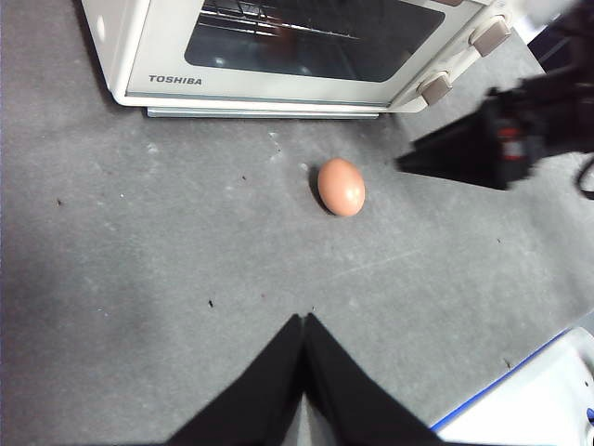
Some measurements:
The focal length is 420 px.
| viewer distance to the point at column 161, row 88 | 31.7 cm |
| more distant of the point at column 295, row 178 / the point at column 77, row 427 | the point at column 295, row 178 |
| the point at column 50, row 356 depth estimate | 24.6 cm |
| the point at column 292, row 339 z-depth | 10.2 cm |
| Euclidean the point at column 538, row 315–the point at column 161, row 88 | 48.2 cm |
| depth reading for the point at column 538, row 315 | 50.8 cm |
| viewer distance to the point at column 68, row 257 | 27.4 cm |
